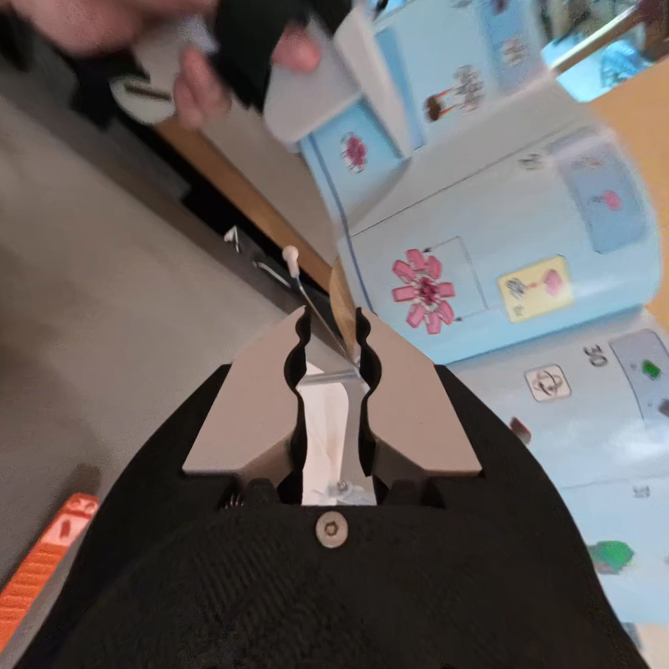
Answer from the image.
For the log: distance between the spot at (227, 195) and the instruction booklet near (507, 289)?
Looks like 25.7 cm.
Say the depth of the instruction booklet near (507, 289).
About 14.4 cm.
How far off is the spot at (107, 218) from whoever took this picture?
I'd estimate 23.1 cm.
